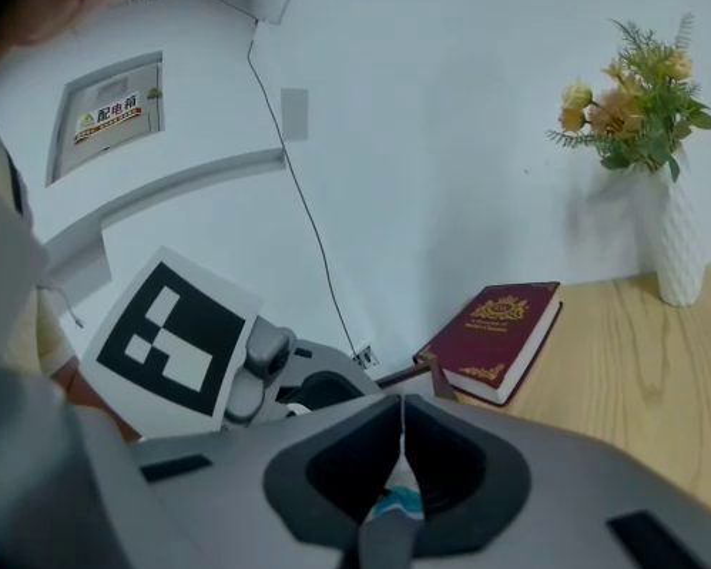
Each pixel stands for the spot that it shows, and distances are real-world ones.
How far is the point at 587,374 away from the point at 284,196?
91.6 centimetres

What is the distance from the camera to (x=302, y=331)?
2.366 feet

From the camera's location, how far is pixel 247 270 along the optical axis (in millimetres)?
673

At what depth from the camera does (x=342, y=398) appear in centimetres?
16.4

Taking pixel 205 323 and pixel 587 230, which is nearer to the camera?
pixel 205 323

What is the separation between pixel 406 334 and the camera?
0.754 meters

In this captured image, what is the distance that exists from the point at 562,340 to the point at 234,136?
1.027 m

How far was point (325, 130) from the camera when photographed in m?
0.659

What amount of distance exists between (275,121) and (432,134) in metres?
0.553

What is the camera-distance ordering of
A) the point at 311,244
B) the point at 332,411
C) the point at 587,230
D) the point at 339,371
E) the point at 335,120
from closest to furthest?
the point at 332,411 < the point at 339,371 < the point at 587,230 < the point at 335,120 < the point at 311,244

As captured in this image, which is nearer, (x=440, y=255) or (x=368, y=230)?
(x=440, y=255)

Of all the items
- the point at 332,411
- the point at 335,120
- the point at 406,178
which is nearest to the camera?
the point at 332,411

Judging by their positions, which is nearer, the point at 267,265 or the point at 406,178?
the point at 406,178

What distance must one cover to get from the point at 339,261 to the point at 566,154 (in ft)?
2.429

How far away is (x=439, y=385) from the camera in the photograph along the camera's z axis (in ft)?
0.534

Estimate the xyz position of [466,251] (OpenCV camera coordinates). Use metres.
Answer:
(0.249, -0.077, 0.438)

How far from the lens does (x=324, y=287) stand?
0.781 metres

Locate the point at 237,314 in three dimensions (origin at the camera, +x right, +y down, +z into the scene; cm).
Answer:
(-6.4, 1.6, 11.2)

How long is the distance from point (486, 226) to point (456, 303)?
0.735 ft

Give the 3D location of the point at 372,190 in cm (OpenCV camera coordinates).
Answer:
(4.3, -27.5, 60.0)

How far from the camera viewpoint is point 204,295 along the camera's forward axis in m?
0.104

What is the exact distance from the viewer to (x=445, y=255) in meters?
0.491

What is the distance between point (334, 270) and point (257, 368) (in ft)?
2.318
